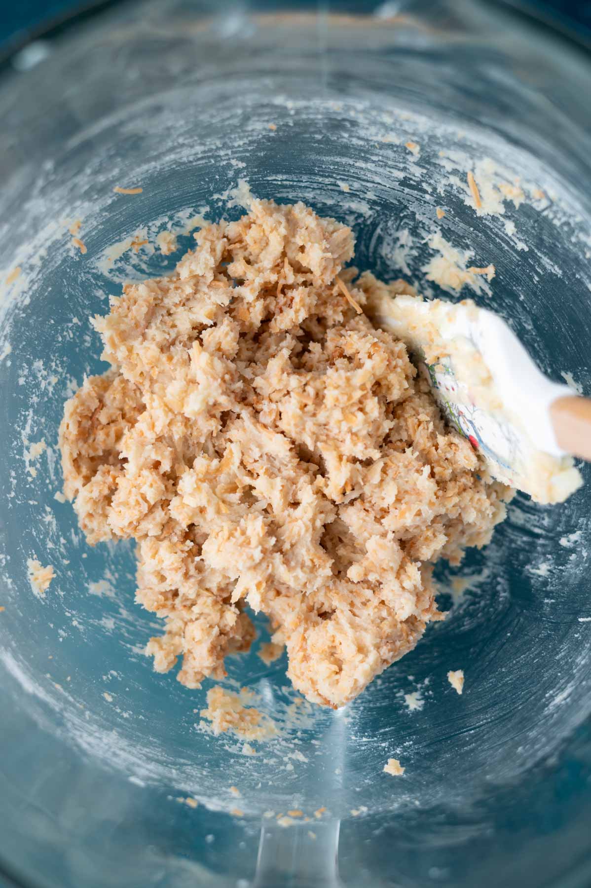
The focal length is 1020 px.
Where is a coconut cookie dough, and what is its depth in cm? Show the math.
Location: (273, 459)
Edge pixels: (195, 235), (358, 690)
Size in pixels = sqrt((358 - 195)^2 + (690 - 235)^2) = 483 px
Real size ≈ 14.3 cm
Depth = focal length * real size / size in pixels = 1020 * 14.3 / 483 = 30.2 cm
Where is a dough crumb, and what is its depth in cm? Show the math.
Location: (236, 716)
Edge pixels: (207, 701), (274, 735)
Size in pixels = sqrt((274 - 207)^2 + (735 - 701)^2) = 75 px
Real size ≈ 2.4 cm
Depth = focal length * real size / size in pixels = 1020 * 2.4 / 75 = 32.6 cm
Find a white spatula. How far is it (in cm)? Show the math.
Location: (494, 392)
Edge pixels: (383, 293), (580, 483)
Size in pixels = sqrt((580 - 383)^2 + (483 - 293)^2) = 274 px
Real size ≈ 7.5 cm
Depth = focal length * real size / size in pixels = 1020 * 7.5 / 274 = 27.9 cm
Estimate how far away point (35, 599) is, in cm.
31.5
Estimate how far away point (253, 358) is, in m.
0.31
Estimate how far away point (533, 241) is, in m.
0.31
